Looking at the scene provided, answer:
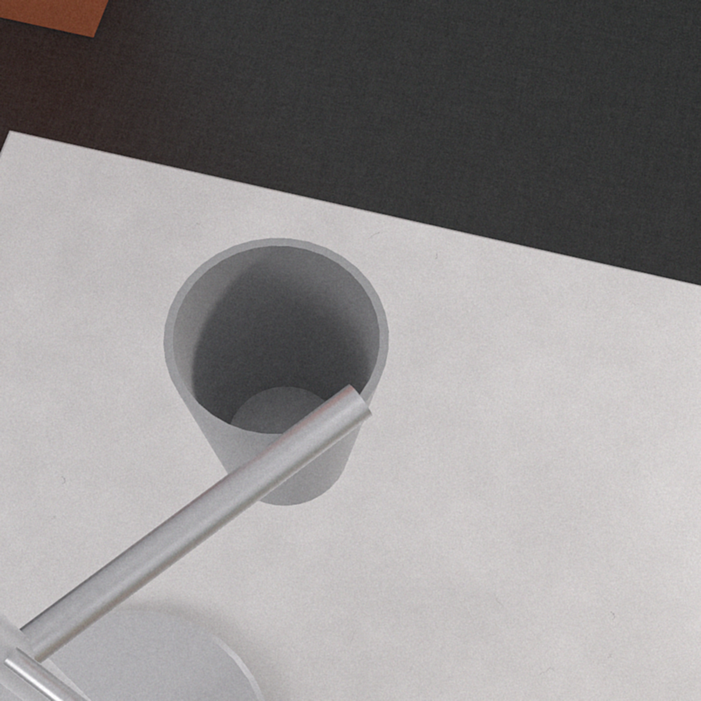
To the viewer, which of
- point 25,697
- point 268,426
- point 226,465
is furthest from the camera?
point 268,426

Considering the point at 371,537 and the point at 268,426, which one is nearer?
the point at 268,426

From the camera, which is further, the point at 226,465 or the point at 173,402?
the point at 173,402

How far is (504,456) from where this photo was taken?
0.690 m

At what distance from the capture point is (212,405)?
486 mm

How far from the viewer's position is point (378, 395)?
2.305 ft

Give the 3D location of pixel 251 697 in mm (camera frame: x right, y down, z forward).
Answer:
(-47, 164, 624)

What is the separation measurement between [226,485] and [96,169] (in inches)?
15.82

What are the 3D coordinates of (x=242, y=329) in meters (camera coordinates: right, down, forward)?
(-0.039, -0.007, 0.478)

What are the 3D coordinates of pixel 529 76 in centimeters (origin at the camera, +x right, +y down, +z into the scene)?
(21.2, -32.4, 156.0)

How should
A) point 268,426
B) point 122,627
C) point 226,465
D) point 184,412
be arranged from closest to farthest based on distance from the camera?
1. point 226,465
2. point 268,426
3. point 122,627
4. point 184,412

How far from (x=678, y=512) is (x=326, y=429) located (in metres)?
0.336

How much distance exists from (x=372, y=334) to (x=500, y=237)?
1.052 m

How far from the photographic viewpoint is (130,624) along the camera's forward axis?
0.637m

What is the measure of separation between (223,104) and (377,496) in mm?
944

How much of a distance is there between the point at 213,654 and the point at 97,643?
5.6cm

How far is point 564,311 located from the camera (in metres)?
0.725

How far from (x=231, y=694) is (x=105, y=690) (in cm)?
6.0

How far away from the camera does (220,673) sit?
628mm

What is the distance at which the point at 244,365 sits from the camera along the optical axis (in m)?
0.499

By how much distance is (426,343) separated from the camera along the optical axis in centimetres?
71.5

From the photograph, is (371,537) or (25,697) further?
(371,537)

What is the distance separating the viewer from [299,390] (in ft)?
1.717
